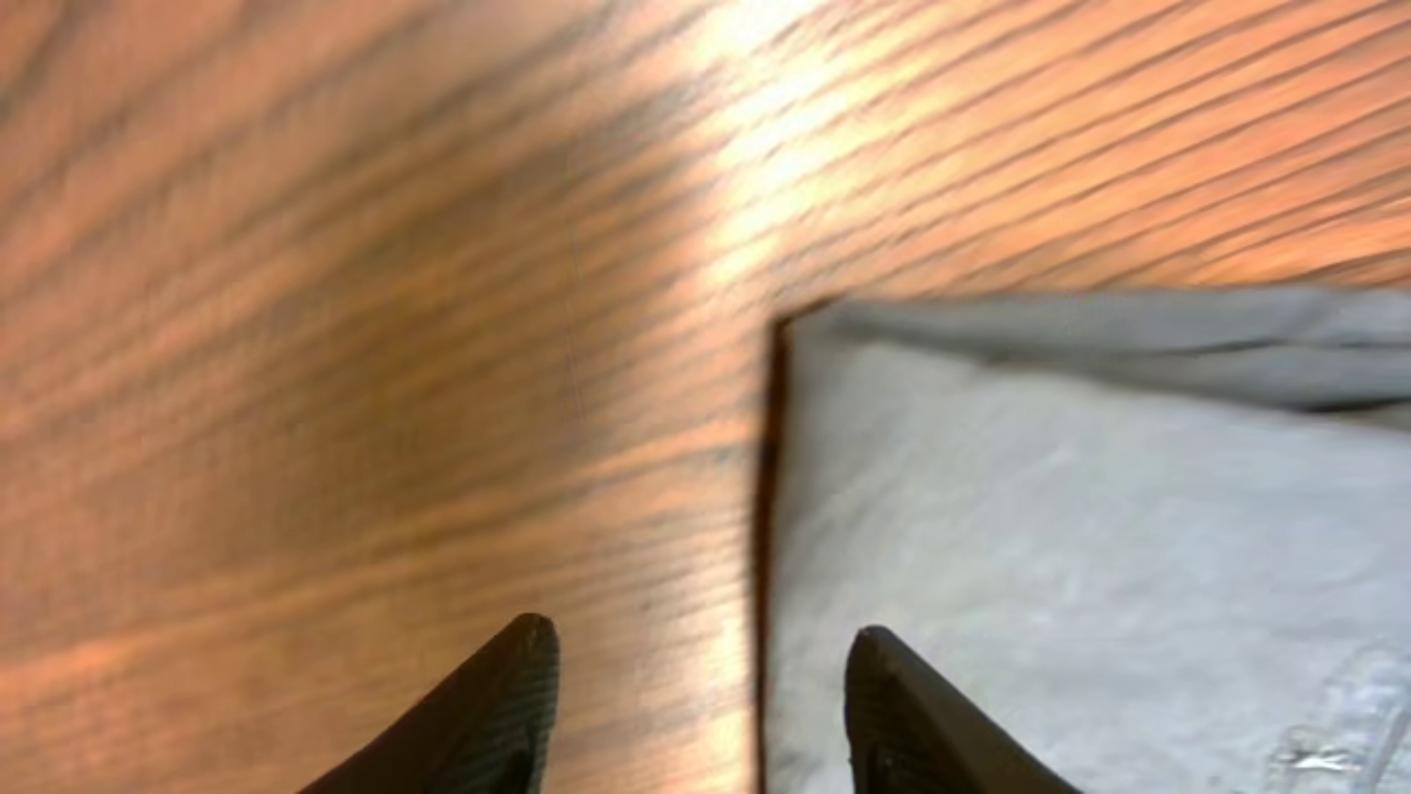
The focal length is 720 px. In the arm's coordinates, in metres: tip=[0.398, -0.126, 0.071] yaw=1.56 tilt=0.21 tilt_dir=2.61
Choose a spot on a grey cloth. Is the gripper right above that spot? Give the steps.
Grey cloth: pixel (1094, 473)
Going straight down, the gripper lands at: (670, 448)
Offset right in the picture: about 0.110 m
Offset up in the picture: about -0.010 m
Picture right, in the arm's axes = (cos(yaw), sin(yaw)) = (cos(1.56), sin(1.56)) = (0.011, 1.000)
Picture up, in the arm's axes = (-sin(yaw), cos(yaw)) = (-1.000, 0.011)
Move = offset right * picture right + offset up * picture up = 0.110 * (0.011, 1.000) + (-0.010) * (-1.000, 0.011) = (0.011, 0.110) m
Goal = tip + move = (0.398, -0.126) + (0.011, 0.110) = (0.409, -0.016) m
Length of the move = sqrt(0.011^2 + 0.110^2) = 0.111 m
Lined up (within 0.02 m)? 0.111 >= 0.02, so no
